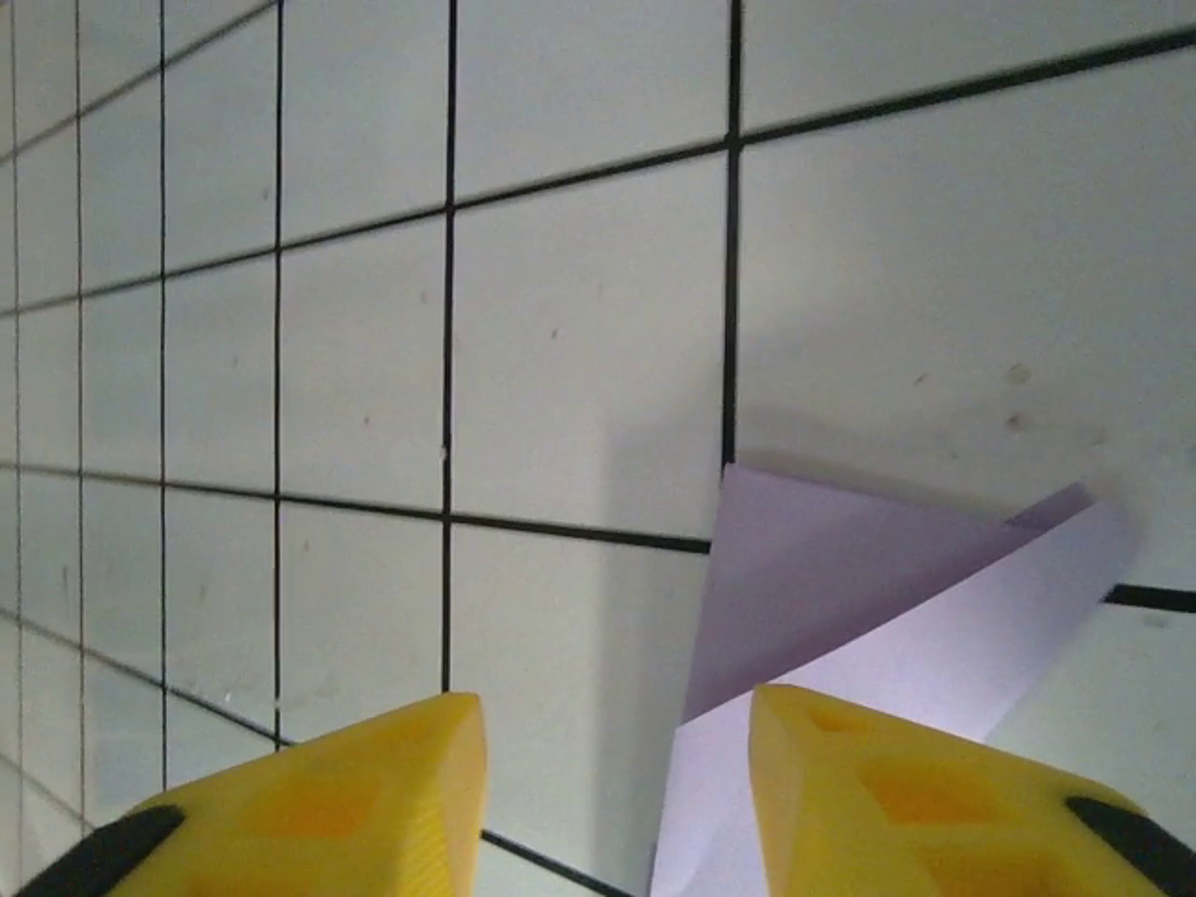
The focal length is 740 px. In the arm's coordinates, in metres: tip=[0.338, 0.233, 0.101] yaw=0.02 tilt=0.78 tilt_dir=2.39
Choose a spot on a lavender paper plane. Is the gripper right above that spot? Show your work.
Lavender paper plane: pixel (924, 615)
Spot straight below the gripper: (846, 621)
Error right in the image ≈ 0.017 m
Error up in the image ≈ 0.003 m
Image right, in the arm's axes = (cos(yaw), sin(yaw)) = (cos(0.02), sin(0.02)) = (1.000, 0.020)
Image up, in the arm's axes = (-sin(yaw), cos(yaw)) = (-0.020, 1.000)
Move = error right × image right + error up × image up = 0.017 × (1.000, 0.020) + 0.003 × (-0.020, 1.000) = (0.017, 0.003) m
New position = tip + move = (0.338, 0.233) + (0.017, 0.003) = (0.355, 0.236) m
Distance to move = √(0.017² + 0.003²) = 0.017 m
Lined up (within 0.02 m)? 0.017 < 0.02, so yes
